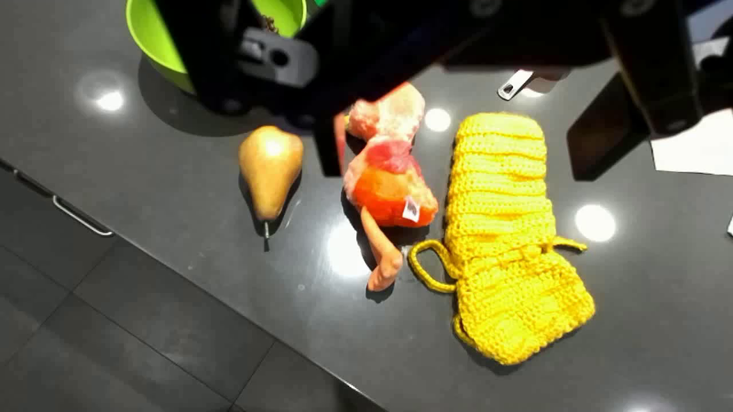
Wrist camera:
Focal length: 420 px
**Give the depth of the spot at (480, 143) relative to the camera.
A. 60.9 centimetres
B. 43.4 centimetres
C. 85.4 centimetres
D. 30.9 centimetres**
B

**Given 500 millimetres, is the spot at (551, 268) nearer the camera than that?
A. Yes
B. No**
A

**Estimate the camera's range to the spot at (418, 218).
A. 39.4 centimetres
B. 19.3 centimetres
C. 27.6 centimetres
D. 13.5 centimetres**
A

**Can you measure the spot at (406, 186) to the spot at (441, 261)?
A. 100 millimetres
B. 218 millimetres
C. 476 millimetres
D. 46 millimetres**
A

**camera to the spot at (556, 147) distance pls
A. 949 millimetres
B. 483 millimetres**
B

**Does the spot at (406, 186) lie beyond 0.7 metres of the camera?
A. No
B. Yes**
A

